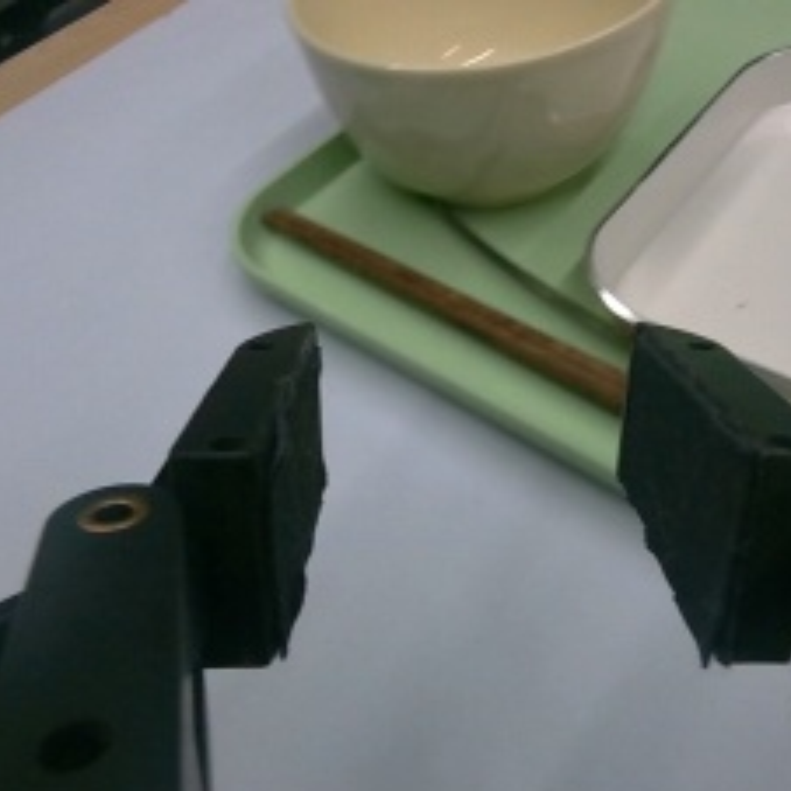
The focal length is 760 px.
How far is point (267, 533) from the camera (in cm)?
8.1
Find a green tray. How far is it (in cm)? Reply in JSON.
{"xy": [505, 253], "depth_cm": 25.0}
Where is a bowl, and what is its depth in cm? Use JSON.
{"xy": [481, 89], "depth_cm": 20.1}
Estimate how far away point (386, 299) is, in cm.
24.4
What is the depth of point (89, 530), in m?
0.07
